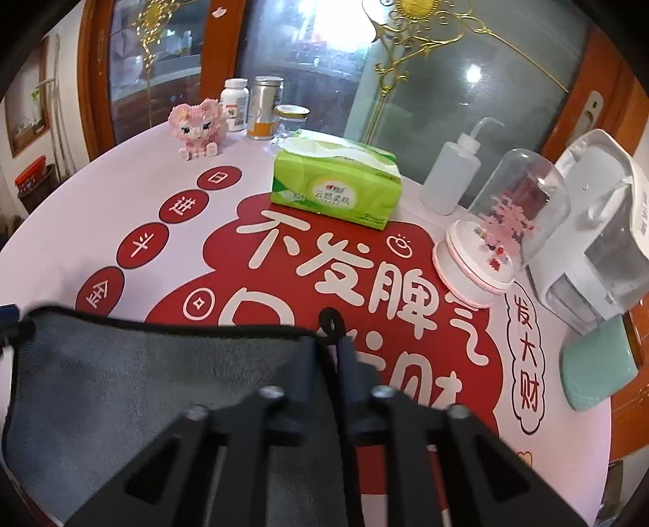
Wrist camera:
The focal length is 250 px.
<question>Tell me if the point at [332, 489] is beyond 0.05 metres from the camera. (Y/N)</question>
<answer>Y.</answer>
<question>Tell me if the point at [231, 153] is beyond 0.5 metres from the camera. (Y/N)</question>
<answer>N.</answer>
<question>Tell me if the point at [319, 238] is beyond 0.3 metres from the camera. (Y/N)</question>
<answer>N.</answer>
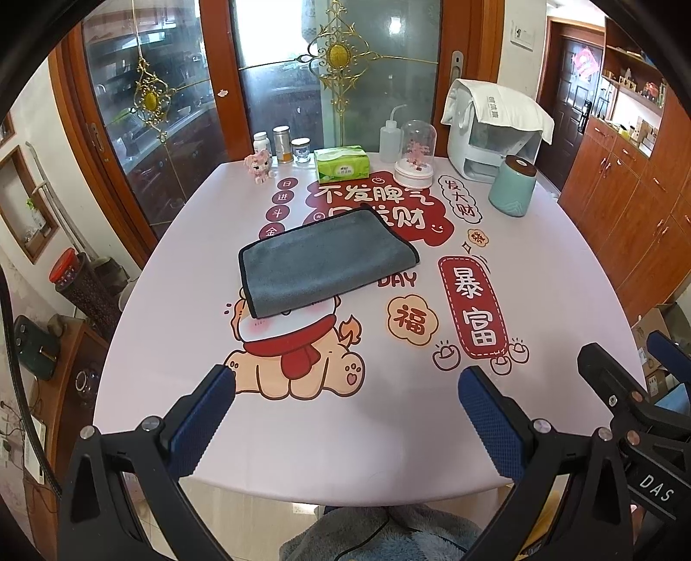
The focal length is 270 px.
<question>Tell me if the point at [426, 183] is beyond 0.8 metres from the camera. (Y/N)</question>
<answer>N.</answer>
<question>Tell me if the point at [256, 346] is beyond 0.28 metres from the camera. (Y/N)</question>
<answer>Y.</answer>
<question>Tell me if the point at [162, 319] is beyond 0.28 metres from the camera. (Y/N)</question>
<answer>Y.</answer>
